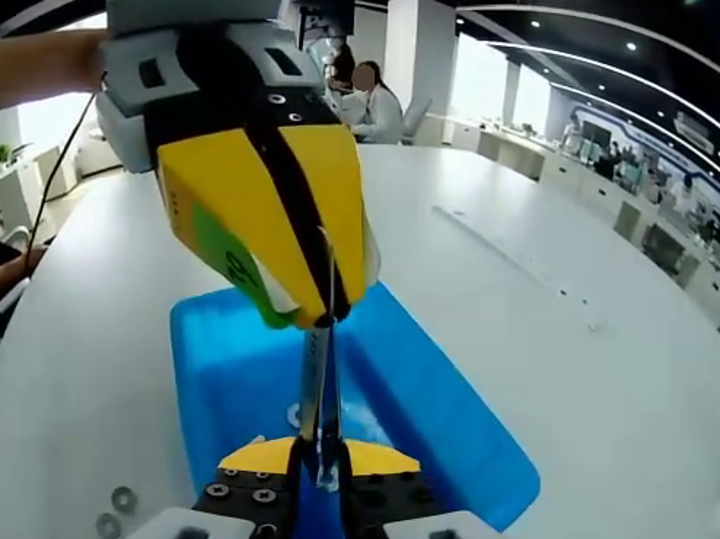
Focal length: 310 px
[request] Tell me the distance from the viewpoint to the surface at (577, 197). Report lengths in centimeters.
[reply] 192.6
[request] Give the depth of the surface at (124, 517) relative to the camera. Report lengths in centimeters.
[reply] 8.0
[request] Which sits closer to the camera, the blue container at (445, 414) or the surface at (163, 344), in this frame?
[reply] blue container at (445, 414)
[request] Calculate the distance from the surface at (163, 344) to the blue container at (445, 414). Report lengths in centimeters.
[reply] 19.0
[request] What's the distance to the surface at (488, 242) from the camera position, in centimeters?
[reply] 38.6
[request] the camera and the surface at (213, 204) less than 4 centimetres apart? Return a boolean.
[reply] false
